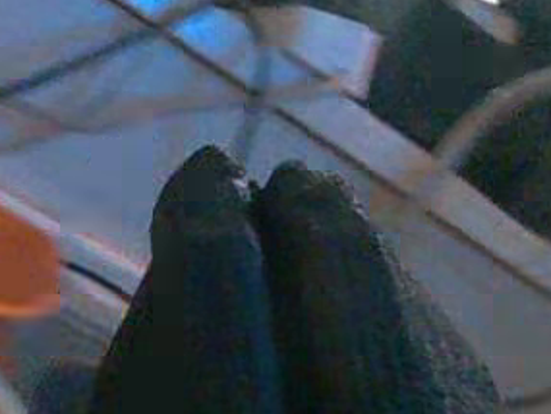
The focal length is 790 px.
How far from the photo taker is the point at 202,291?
0.219ft

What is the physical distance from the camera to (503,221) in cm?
63.5

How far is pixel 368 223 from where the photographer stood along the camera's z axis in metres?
0.082

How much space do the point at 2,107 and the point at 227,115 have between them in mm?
155

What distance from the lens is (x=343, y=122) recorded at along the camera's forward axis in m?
0.573

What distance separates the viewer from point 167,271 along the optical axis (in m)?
0.071

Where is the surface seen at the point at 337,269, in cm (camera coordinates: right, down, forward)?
(0.5, 0.6, 7.2)

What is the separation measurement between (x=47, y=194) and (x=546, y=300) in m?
0.424

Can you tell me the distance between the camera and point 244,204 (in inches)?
3.38

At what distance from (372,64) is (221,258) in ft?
1.618

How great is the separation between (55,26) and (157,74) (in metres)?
0.077

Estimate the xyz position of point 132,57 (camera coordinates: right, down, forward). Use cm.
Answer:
(-9.7, -10.0, 51.4)

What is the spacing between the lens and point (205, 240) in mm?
73

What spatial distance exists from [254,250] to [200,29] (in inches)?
18.38

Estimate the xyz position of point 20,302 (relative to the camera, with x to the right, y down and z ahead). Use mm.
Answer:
(-117, 44, 349)

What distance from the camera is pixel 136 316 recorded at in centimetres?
7.1

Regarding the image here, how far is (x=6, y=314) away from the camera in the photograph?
292 millimetres
